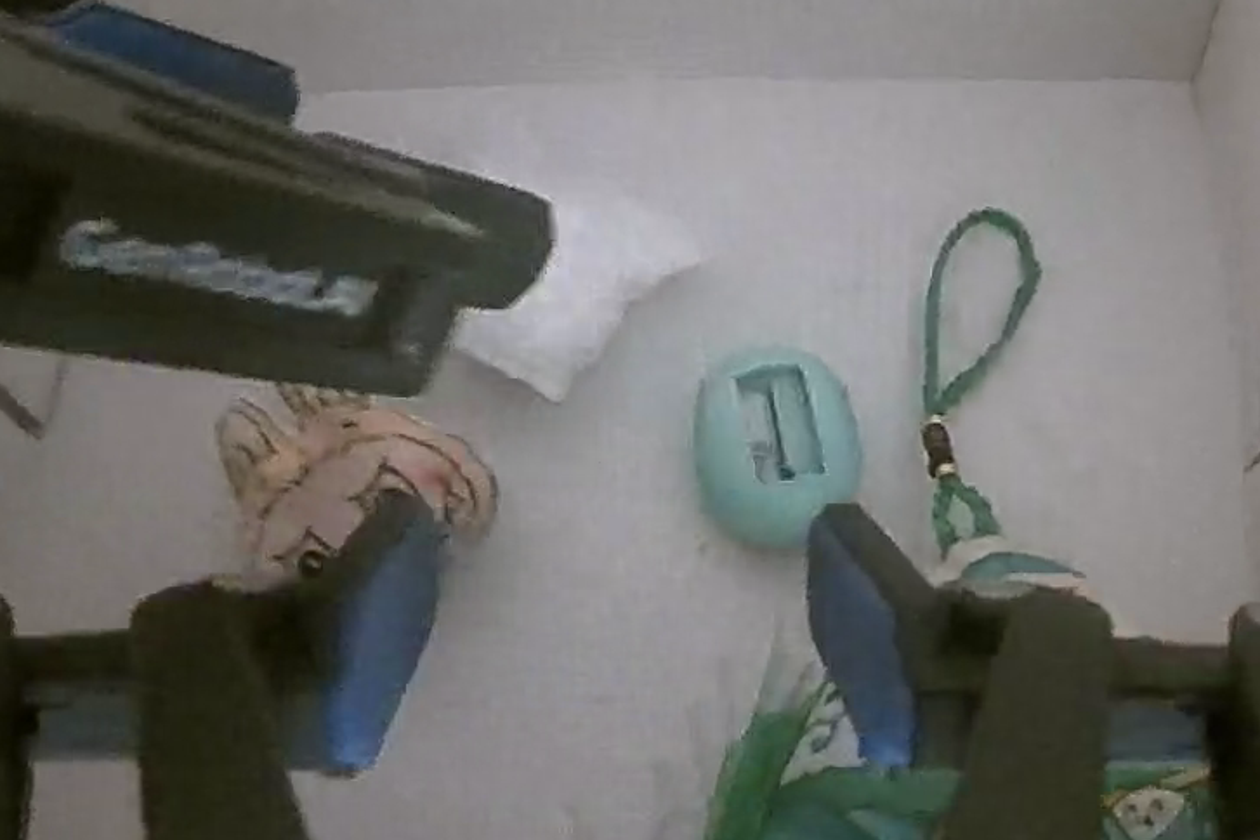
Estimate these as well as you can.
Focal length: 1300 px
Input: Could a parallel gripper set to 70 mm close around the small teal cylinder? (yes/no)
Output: yes
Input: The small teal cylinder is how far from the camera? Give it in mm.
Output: roughly 233 mm
